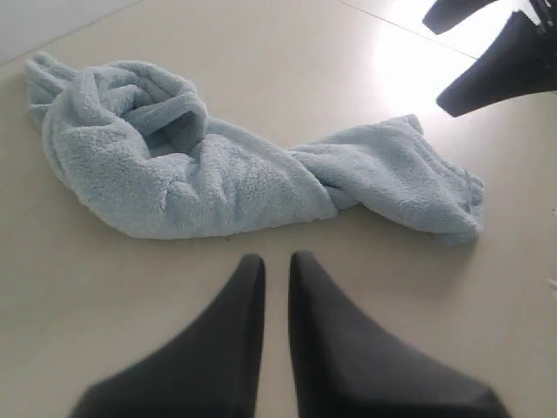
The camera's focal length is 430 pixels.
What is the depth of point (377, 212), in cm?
44.8
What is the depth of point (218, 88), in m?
0.566
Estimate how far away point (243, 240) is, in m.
0.423
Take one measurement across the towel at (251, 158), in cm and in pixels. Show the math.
Physical size: about 49.1 cm
Opposite edges: (43, 141), (477, 177)
Size in pixels = sqrt((477 - 43)^2 + (177 - 141)^2) = 435 px
